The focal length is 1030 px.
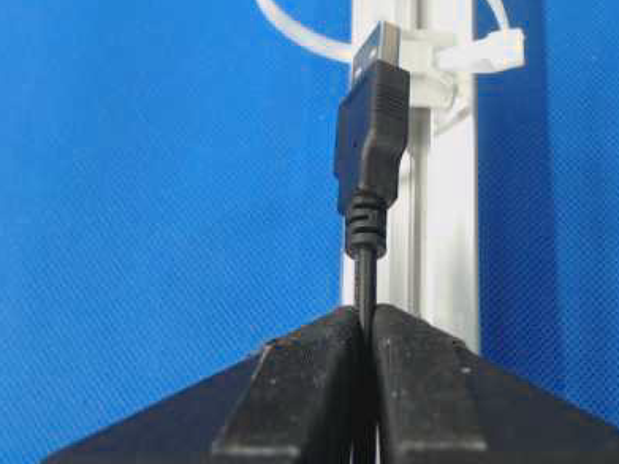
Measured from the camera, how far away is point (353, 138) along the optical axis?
0.171 metres

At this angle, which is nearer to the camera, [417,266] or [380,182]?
[380,182]

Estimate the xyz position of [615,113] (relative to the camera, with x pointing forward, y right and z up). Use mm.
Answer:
(257, 77, 30)

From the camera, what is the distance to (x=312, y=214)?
0.820 ft

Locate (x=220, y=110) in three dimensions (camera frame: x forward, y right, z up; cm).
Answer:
(26.5, -2.2, 3.1)

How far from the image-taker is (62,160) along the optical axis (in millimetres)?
261

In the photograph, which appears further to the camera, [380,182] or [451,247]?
[451,247]

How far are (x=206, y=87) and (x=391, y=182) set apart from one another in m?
0.113

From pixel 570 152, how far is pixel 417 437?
179mm

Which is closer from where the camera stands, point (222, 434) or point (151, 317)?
point (222, 434)

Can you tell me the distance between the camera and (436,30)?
23.3cm

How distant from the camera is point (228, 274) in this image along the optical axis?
24.4 centimetres

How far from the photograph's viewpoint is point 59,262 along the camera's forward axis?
0.813 ft

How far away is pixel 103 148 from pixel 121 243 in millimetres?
27

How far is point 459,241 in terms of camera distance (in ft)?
0.726

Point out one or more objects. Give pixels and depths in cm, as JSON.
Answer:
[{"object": "frame bar", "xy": [442, 209], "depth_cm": 22.4}]

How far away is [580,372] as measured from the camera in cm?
22.7

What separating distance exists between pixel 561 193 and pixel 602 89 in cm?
3.3
